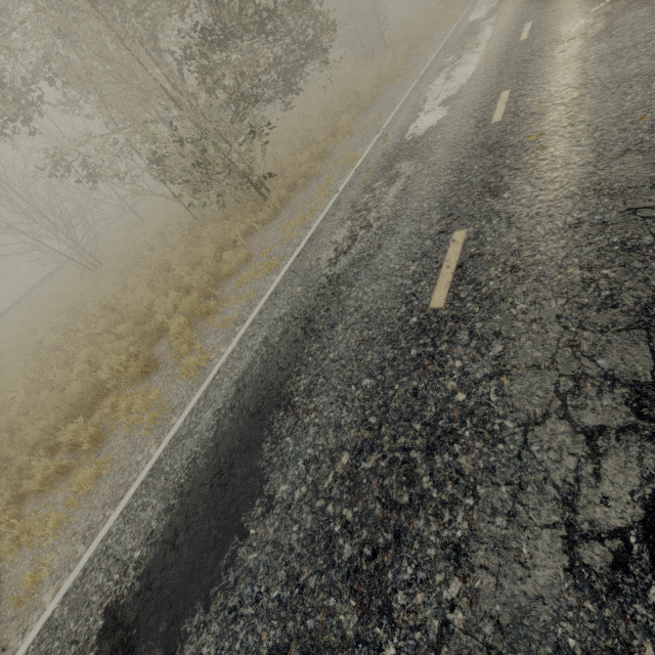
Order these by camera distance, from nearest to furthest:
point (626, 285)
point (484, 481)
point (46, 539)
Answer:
point (484, 481) < point (626, 285) < point (46, 539)

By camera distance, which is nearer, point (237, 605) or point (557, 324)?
point (237, 605)

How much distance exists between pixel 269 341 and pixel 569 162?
16.6ft

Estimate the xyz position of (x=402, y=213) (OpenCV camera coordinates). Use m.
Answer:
(1.35, -2.05, 5.87)

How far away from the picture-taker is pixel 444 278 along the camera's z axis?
165 inches

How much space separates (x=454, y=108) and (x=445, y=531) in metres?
9.13

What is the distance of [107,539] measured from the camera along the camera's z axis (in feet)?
13.8

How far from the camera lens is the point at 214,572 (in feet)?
10.2

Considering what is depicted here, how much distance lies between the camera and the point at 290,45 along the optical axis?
12.2 metres

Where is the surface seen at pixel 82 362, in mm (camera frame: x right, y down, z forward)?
(-6853, 987, 9156)

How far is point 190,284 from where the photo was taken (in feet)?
31.7

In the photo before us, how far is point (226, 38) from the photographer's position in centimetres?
811

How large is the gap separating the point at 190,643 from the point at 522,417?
3.38 meters

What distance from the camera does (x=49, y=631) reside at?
3691 mm

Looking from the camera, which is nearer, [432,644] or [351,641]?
[432,644]

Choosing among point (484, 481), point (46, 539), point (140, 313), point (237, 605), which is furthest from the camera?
point (140, 313)

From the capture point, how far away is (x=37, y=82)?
9992 millimetres

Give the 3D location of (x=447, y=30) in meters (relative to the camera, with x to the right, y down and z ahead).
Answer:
(6.02, -14.88, 16.39)

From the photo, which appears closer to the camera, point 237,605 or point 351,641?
point 351,641

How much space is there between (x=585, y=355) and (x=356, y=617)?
107 inches

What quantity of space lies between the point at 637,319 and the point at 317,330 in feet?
11.3

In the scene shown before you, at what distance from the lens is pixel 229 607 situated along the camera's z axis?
9.24 feet

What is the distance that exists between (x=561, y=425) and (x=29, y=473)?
29.9ft
